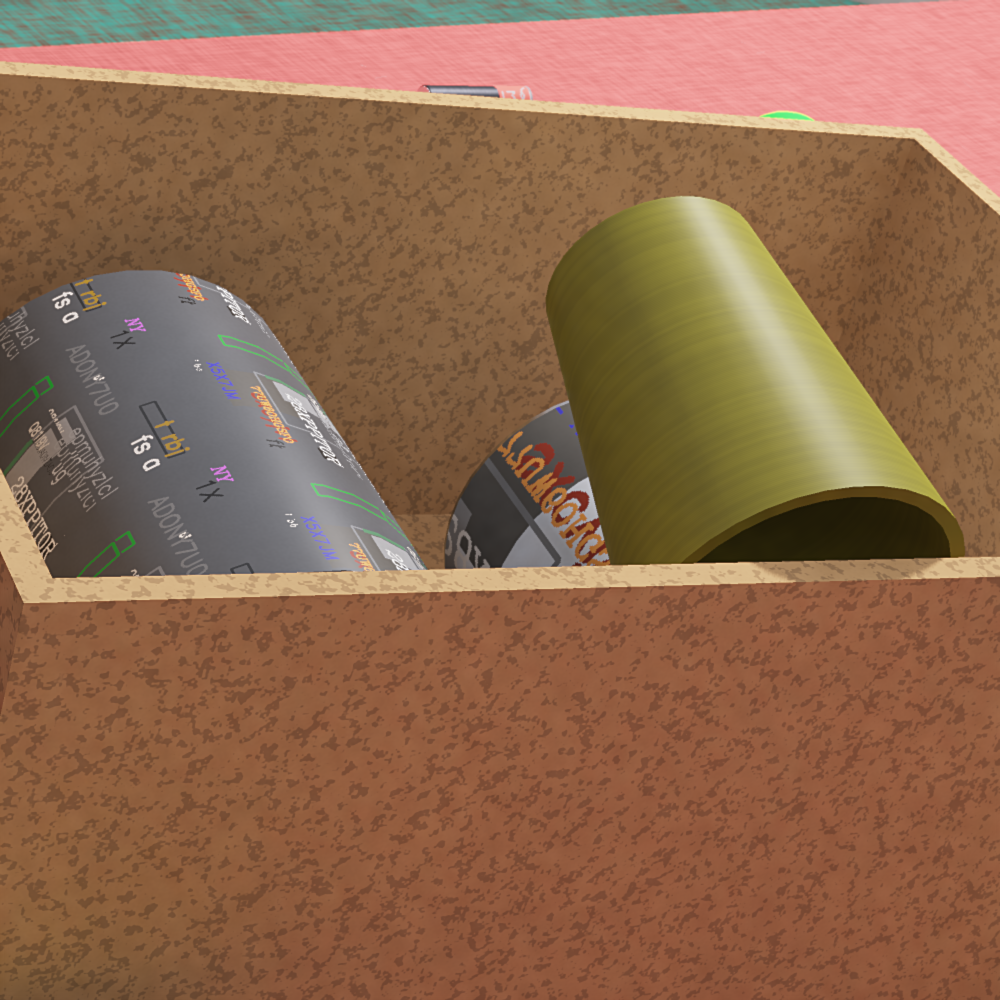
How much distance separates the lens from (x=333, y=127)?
2.012ft

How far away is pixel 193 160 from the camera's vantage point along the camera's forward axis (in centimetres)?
60.3

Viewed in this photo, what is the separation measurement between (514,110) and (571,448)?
0.088 m

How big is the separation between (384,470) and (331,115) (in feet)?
0.348

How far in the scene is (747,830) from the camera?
510 millimetres

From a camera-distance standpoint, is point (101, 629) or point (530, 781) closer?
point (101, 629)

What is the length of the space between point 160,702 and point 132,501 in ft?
0.308

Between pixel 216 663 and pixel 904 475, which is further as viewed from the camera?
pixel 904 475

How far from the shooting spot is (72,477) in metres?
0.529

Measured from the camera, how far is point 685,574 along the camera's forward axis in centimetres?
46.8

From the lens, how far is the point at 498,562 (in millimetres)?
599

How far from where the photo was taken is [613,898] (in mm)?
505

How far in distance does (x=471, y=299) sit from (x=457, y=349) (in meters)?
0.015

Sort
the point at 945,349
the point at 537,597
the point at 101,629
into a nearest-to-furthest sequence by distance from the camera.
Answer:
the point at 101,629
the point at 537,597
the point at 945,349

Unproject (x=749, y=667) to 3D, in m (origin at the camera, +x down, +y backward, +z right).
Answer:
(0.031, -0.484, 0.046)

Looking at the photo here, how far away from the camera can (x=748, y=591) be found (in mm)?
472

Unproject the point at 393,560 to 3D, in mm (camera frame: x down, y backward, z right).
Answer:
(12, -512, -21)
